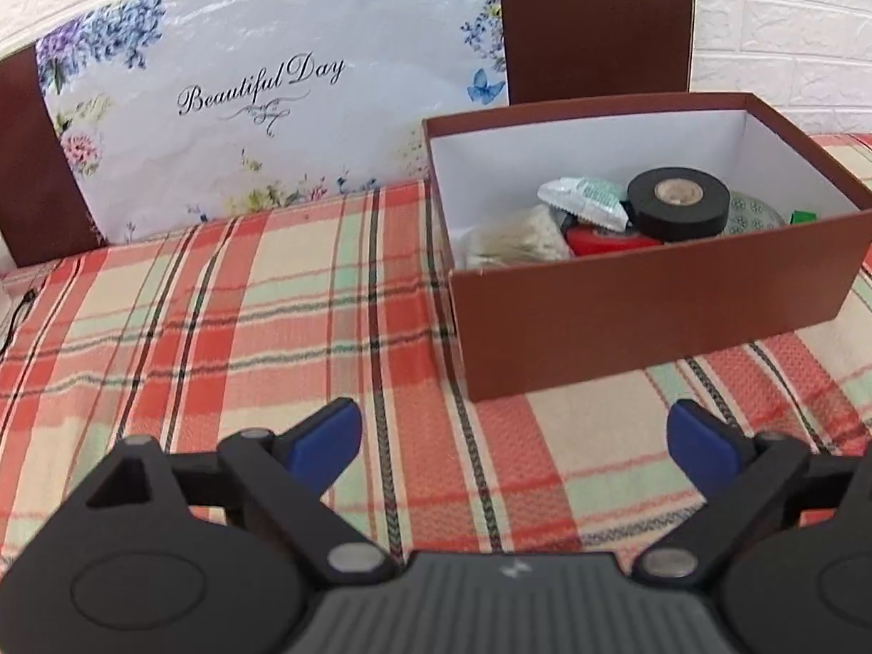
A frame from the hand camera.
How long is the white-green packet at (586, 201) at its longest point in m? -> My estimate is 0.065 m.
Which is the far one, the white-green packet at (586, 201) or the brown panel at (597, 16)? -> The brown panel is deeper.
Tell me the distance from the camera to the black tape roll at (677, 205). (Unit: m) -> Roughly 0.355 m.
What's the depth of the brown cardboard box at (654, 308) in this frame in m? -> The camera is 0.287 m from the brown cardboard box at (654, 308).
